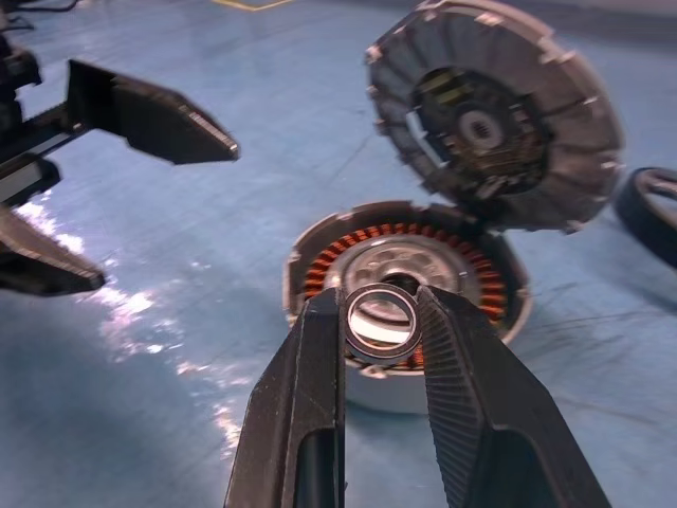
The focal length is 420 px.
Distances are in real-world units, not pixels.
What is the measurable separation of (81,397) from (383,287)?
0.466 feet

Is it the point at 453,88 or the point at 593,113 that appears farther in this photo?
the point at 453,88

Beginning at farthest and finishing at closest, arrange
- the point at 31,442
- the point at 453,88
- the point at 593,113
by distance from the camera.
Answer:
the point at 31,442 > the point at 453,88 > the point at 593,113

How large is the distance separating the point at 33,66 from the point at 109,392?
130 millimetres

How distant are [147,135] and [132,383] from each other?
103 millimetres

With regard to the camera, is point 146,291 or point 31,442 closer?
point 31,442

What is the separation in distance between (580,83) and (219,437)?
0.162 meters

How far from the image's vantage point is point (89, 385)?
0.175 meters

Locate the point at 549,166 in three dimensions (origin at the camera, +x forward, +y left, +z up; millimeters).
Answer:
(129, -66, 28)

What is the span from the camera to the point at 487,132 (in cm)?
13.6

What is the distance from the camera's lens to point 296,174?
0.285m

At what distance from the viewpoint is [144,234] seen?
9.83 inches

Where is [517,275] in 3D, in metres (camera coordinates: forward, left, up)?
(0.162, -0.071, -0.008)

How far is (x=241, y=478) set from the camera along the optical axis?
56 mm

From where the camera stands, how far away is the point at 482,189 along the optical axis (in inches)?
6.15

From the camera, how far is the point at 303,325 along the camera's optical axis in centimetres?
8.1

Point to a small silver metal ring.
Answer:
(381,320)

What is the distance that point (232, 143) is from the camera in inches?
6.18
